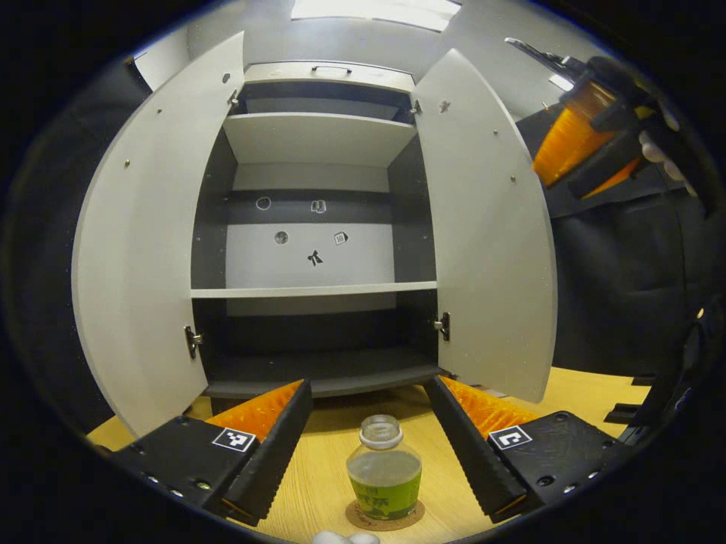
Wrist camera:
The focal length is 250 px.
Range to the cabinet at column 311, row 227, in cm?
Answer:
66.3
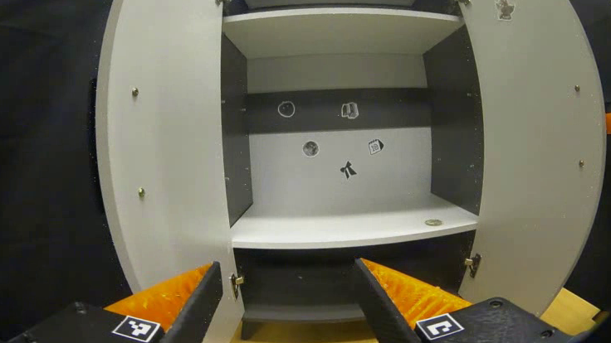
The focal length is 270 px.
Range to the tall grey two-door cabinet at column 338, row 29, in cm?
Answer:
45.8
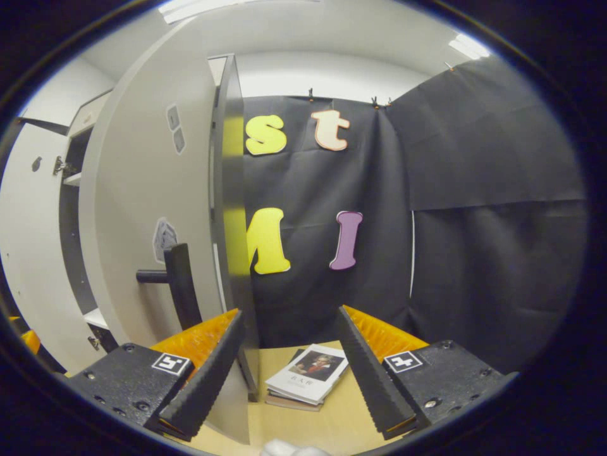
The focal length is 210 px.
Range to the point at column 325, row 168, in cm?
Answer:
86.0
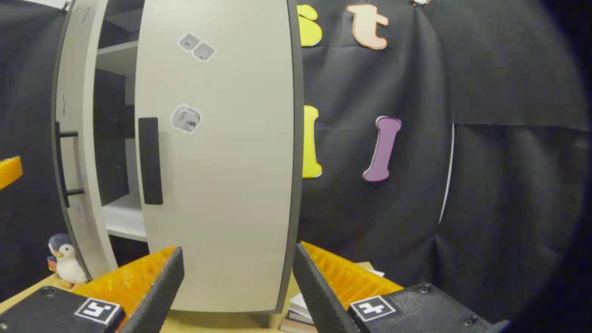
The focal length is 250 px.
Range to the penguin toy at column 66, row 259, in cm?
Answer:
38.7
